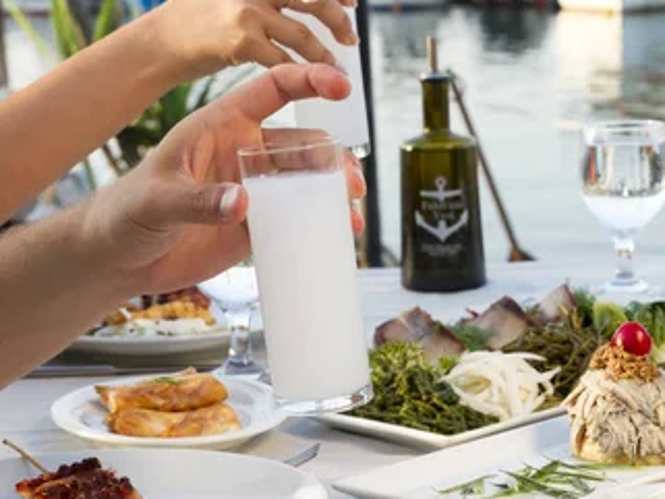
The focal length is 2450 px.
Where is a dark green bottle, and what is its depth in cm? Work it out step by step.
Position in the image: (440, 197)
Edges: (434, 40), (444, 290)
Apparent size = sqrt((444 - 434)^2 + (290 - 40)^2) = 250 px
True size ≈ 21.4 cm
Depth = focal length * true size / apparent size = 2450 * 21.4 / 250 = 209.7 cm
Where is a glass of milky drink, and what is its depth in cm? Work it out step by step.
Position in the image: (307, 272)
Edges: (288, 133), (326, 411)
Apparent size = sqrt((326 - 288)^2 + (411 - 133)^2) = 281 px
True size ≈ 15.9 cm
Depth = focal length * true size / apparent size = 2450 * 15.9 / 281 = 138.6 cm
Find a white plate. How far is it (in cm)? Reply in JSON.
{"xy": [554, 442], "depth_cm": 153.0}
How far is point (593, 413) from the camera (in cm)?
147.7
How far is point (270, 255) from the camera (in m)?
1.39
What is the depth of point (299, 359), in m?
1.40
